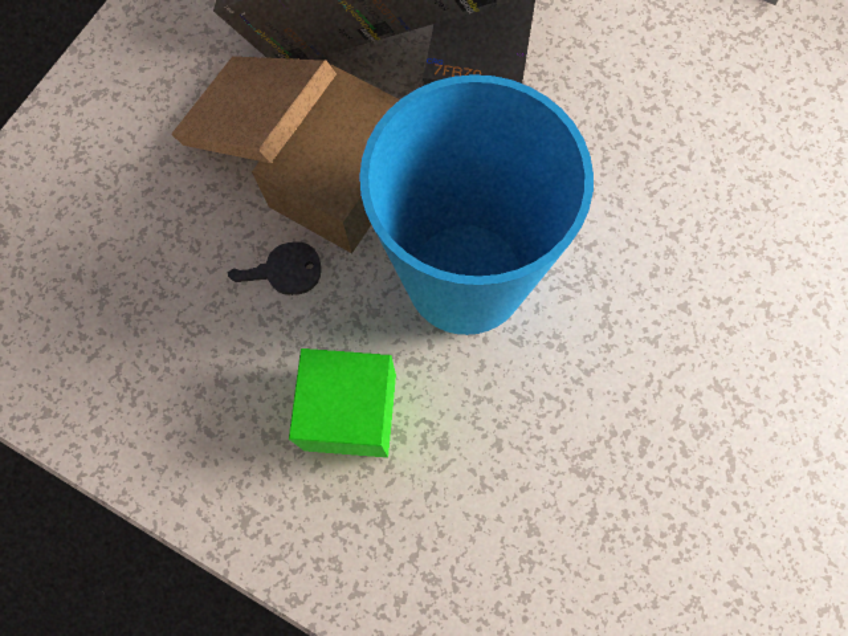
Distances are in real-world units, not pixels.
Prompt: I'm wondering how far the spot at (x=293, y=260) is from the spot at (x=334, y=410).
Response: 3 inches

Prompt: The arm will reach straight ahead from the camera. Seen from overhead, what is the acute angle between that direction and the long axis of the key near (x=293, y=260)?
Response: 87 deg

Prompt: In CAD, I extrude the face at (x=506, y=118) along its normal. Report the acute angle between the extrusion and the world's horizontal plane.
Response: 7 deg

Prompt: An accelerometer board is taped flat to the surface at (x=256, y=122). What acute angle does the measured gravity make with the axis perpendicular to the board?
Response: 32 deg

